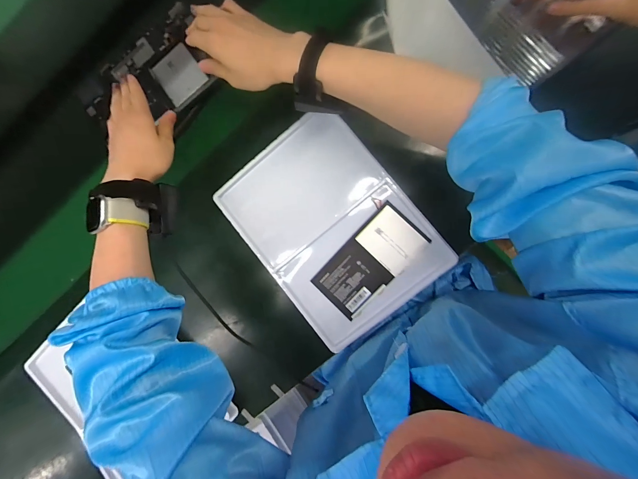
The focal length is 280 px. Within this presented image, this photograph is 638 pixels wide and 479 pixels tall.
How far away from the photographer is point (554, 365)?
0.621ft

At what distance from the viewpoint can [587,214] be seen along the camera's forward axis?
0.213 metres

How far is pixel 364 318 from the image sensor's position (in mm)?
435

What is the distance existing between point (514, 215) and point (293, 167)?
0.312m

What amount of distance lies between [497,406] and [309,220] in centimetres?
32.8

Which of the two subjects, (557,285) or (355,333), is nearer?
(557,285)

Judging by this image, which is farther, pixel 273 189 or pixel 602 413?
pixel 273 189

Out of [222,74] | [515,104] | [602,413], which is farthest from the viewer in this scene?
[222,74]

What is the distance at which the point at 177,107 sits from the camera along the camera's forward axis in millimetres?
462

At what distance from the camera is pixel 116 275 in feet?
0.969

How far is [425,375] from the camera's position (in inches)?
9.13

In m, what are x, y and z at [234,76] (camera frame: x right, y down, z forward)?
(-0.104, -0.201, 0.343)

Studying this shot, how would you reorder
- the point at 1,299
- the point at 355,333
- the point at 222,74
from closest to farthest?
1. the point at 222,74
2. the point at 355,333
3. the point at 1,299

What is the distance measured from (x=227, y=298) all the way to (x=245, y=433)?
25.7 cm

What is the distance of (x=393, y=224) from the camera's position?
0.425 metres

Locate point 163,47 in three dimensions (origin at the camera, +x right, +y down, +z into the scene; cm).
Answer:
(-26.2, -32.2, 46.7)

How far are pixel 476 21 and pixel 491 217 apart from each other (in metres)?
0.320

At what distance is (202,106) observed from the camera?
46.4 centimetres

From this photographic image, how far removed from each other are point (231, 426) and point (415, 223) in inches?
13.64

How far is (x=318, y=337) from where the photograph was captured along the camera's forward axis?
1.433 feet

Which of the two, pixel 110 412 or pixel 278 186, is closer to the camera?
pixel 110 412

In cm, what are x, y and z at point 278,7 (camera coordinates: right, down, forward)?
(-7.1, -40.4, 48.5)

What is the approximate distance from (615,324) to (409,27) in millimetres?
364
